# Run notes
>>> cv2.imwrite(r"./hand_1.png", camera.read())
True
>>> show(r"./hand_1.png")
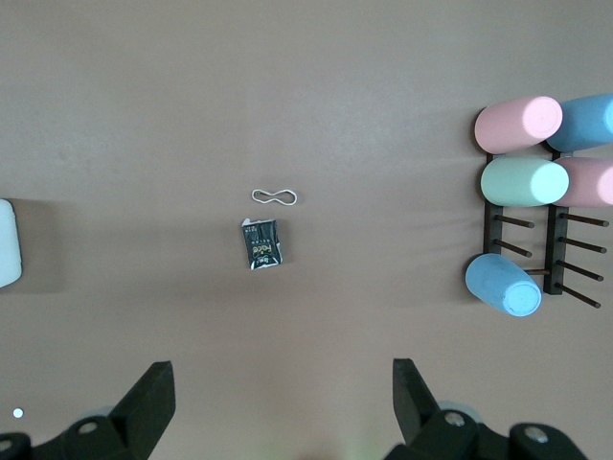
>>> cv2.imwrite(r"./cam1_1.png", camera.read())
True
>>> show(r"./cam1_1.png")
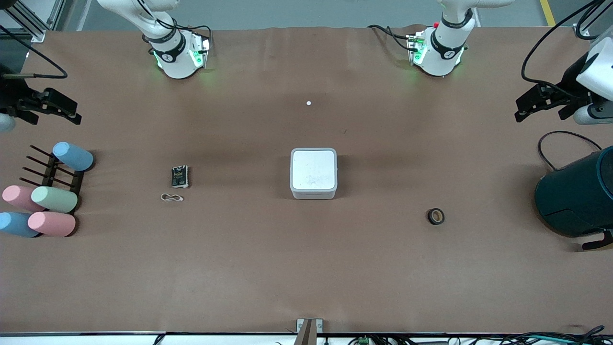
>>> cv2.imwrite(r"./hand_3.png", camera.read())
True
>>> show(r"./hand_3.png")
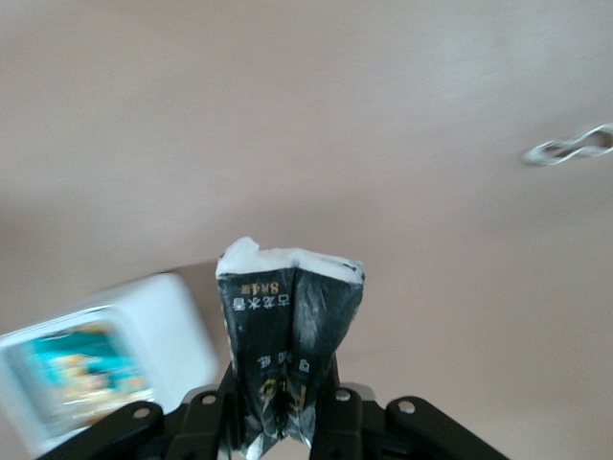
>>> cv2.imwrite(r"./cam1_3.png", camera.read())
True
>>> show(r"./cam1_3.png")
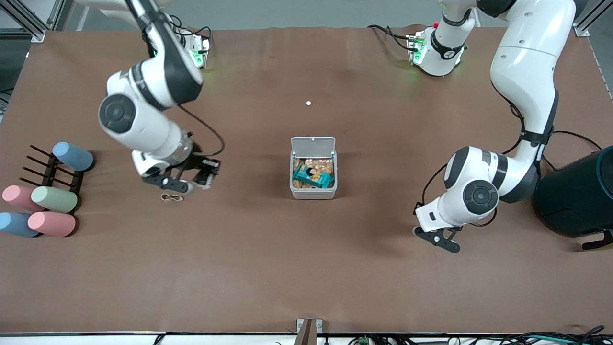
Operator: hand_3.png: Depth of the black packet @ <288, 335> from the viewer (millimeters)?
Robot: Roughly 116mm.
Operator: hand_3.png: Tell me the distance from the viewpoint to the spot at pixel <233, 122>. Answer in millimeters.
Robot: 387mm, roughly.
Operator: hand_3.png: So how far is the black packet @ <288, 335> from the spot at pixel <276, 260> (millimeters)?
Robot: Best guess: 24mm.
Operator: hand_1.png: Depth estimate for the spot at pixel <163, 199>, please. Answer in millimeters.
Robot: I'd say 602mm.
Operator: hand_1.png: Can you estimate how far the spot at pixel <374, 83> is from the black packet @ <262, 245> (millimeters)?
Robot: About 307mm, straight-line.
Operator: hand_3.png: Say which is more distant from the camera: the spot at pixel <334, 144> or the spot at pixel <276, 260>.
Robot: The spot at pixel <334, 144> is further.
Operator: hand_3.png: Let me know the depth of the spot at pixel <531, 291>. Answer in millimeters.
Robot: Close to 383mm.
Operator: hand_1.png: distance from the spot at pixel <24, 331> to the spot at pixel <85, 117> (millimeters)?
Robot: My estimate is 387mm.
